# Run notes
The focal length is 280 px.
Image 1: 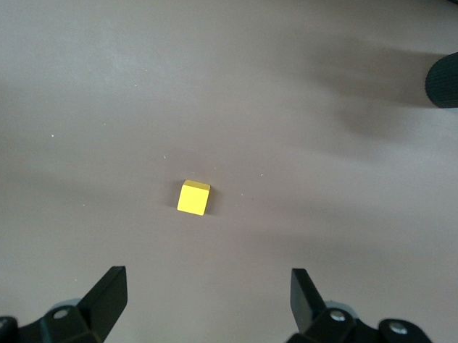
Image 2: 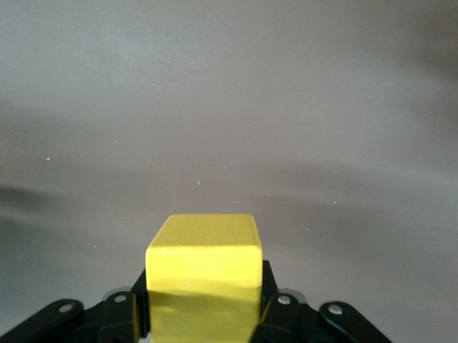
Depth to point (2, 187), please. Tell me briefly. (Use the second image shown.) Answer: 41.8 centimetres, roughly.
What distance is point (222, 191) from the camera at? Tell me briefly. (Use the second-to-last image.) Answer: 55.7 centimetres or so.
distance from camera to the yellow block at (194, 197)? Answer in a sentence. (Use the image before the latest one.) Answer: The camera is 51.1 centimetres from the yellow block at (194, 197).
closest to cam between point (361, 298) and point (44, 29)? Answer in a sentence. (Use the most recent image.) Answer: Point (44, 29) is closest.
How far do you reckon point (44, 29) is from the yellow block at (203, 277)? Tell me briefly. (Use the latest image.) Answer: Around 40.4 centimetres.
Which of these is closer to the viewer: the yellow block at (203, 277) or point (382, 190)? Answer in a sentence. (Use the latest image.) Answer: It looks like the yellow block at (203, 277) is nearer.
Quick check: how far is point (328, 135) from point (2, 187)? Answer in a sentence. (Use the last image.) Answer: It's about 48.0 centimetres.
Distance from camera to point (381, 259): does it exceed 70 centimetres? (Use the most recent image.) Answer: no
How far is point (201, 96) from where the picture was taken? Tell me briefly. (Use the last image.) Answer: Around 36.8 centimetres.
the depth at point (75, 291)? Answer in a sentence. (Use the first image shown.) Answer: I'd estimate 60.2 centimetres.
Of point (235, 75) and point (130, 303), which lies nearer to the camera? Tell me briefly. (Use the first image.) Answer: Point (235, 75), I think.
